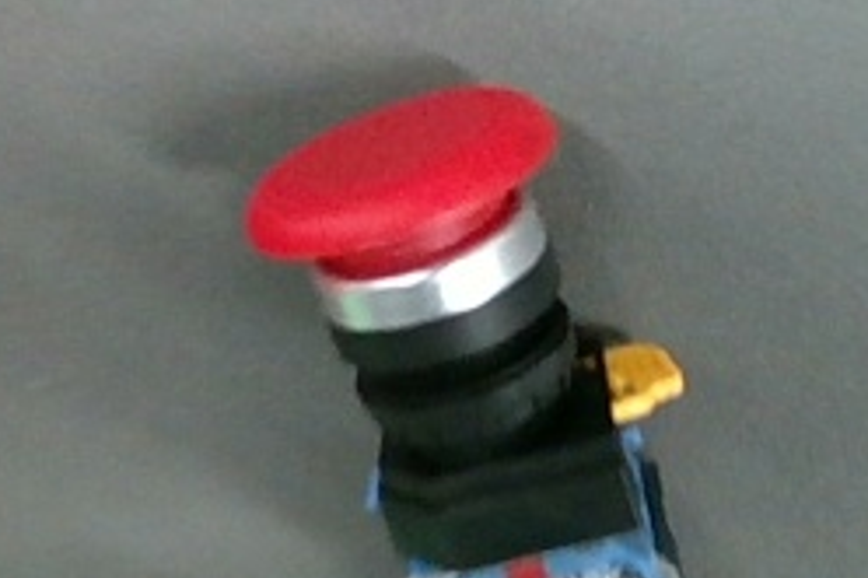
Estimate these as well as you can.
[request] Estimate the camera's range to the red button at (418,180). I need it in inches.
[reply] Around 6.1 inches.
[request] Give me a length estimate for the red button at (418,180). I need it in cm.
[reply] Probably 3.9 centimetres.
